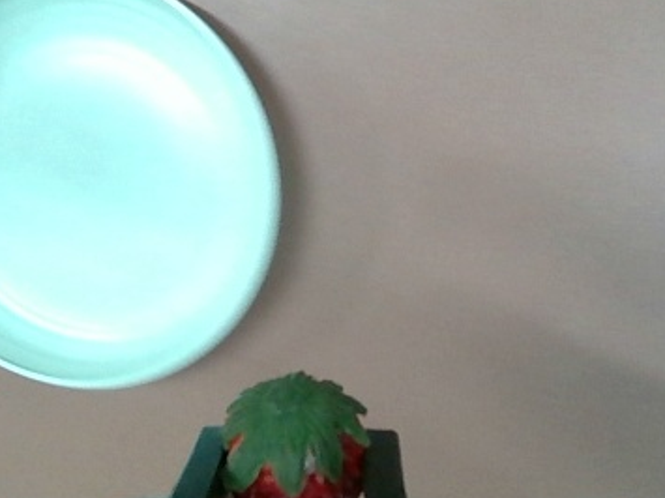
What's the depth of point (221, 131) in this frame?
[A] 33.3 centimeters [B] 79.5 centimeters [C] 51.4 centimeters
A
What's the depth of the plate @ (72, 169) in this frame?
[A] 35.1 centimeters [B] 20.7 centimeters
A
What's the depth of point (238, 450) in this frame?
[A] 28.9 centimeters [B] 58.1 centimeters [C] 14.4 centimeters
C
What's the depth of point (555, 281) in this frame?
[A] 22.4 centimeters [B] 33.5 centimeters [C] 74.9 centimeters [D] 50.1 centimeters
B
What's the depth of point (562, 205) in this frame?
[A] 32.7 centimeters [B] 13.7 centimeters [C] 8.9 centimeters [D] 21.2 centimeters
A
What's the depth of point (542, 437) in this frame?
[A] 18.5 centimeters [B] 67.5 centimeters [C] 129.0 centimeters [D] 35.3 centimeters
D
